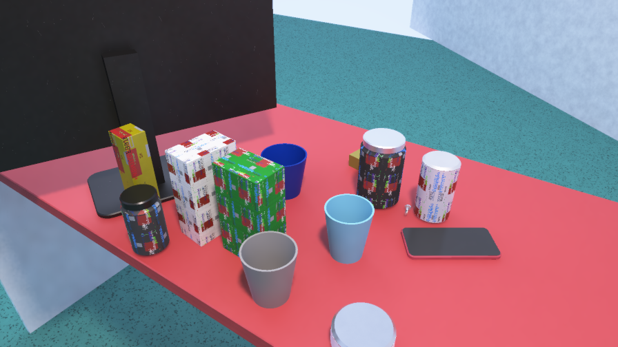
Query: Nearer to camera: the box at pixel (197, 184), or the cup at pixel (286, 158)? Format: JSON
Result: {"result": "box"}
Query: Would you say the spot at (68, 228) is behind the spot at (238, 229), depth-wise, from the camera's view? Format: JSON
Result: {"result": true}
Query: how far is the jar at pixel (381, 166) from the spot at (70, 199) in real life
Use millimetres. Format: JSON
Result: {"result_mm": 614}
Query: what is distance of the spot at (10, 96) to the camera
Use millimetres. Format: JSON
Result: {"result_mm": 687}
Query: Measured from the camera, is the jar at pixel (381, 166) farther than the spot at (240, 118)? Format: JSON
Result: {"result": false}
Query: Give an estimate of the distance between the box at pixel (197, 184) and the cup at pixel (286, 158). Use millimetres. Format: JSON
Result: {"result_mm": 246}
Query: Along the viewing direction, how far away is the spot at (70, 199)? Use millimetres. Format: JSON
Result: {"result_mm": 844}
